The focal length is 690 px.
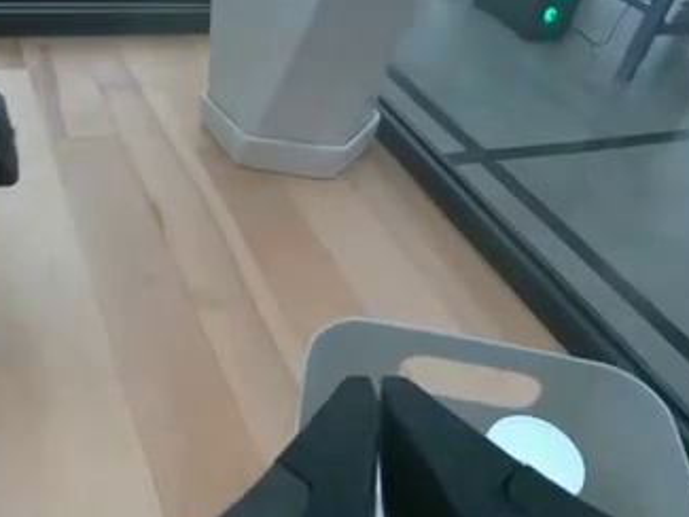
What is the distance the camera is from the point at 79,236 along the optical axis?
0.392 m

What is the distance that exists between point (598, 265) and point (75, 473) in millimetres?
2040

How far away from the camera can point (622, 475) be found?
0.876 ft

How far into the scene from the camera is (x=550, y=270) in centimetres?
42.4

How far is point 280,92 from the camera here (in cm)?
44.5

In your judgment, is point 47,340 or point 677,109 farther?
point 677,109

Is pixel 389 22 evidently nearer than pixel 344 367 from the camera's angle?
No

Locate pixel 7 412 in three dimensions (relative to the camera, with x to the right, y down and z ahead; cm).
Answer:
(-14.9, 6.8, 29.2)

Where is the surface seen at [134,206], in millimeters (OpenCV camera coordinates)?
(-130, -32, 423)

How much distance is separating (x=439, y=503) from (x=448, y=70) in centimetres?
312.2

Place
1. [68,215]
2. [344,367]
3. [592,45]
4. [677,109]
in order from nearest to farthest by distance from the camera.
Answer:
[344,367] < [68,215] < [677,109] < [592,45]

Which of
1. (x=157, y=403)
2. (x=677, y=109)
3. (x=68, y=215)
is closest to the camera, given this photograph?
(x=157, y=403)

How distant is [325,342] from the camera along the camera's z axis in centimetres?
25.8

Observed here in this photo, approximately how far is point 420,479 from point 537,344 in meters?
0.337

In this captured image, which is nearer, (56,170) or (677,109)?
(56,170)

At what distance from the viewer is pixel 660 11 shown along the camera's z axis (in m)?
3.295

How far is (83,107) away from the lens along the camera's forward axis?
502 millimetres

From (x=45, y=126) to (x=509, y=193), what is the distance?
2.034 meters

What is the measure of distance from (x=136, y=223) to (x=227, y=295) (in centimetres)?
8.0

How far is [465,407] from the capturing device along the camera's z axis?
290 mm

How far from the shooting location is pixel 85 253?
0.382 m

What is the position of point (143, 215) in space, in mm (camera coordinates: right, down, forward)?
(-124, -26, 419)

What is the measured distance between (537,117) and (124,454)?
2795 millimetres
